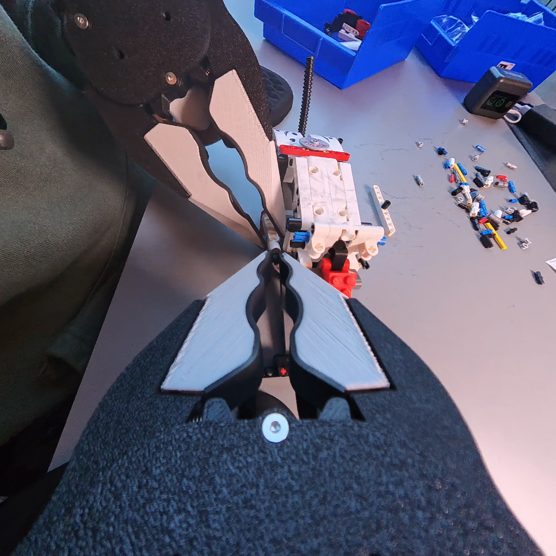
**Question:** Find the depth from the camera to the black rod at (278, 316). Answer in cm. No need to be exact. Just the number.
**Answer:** 20

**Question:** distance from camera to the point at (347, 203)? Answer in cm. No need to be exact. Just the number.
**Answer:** 15

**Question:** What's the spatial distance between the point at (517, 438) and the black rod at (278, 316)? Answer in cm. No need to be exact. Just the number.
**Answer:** 22

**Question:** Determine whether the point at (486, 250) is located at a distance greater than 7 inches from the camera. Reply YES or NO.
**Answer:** YES

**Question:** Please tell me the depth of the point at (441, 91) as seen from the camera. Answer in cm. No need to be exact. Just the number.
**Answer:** 47

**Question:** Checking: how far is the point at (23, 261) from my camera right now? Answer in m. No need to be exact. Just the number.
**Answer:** 0.14

